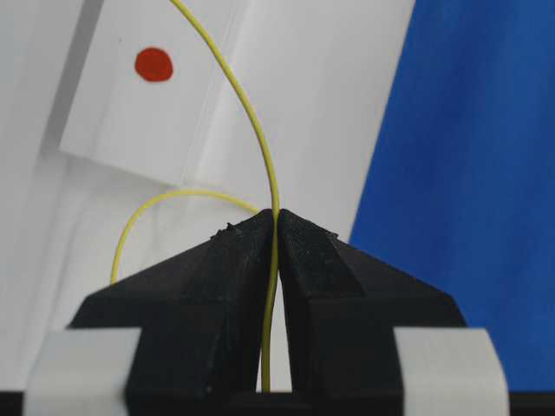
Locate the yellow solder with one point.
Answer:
(252, 121)

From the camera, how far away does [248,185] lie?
10.58 inches

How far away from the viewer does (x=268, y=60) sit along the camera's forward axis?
0.890 ft

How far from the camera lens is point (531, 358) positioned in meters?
0.292

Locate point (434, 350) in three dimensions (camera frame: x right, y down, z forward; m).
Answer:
(0.020, 0.018, 0.068)

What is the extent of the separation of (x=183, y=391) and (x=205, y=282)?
0.082 feet

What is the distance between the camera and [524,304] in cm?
29.1

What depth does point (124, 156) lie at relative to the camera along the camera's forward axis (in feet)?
0.795

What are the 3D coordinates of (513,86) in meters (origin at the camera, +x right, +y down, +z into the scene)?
(0.131, -0.063, 0.292)

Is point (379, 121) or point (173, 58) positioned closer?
point (173, 58)

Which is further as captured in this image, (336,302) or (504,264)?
(504,264)

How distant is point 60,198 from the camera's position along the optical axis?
0.839ft

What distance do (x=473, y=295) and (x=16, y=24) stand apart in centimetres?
26.3

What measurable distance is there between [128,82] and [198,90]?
0.030 m

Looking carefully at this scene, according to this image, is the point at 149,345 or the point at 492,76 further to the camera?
the point at 492,76

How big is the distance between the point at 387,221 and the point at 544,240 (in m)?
0.087

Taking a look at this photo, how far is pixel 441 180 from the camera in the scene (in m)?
0.287

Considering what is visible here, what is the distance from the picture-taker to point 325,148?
0.902 ft
